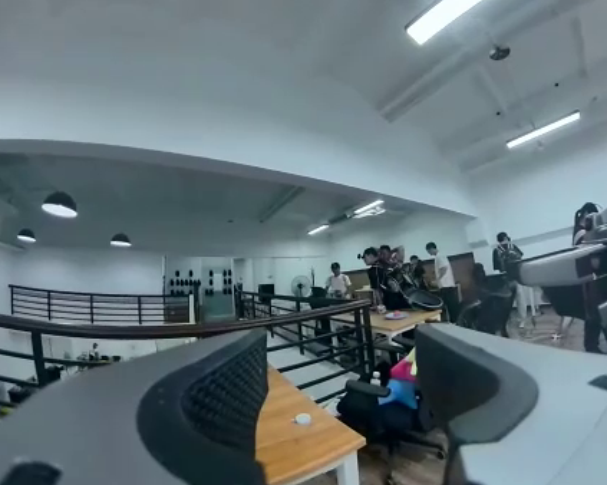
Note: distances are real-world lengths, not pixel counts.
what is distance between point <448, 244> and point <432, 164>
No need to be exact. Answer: about 7 feet
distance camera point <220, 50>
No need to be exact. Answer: about 5 feet
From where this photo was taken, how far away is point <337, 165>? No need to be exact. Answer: about 7 feet
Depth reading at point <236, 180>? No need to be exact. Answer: about 15 feet
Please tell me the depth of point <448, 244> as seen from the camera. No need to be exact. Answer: about 14 feet
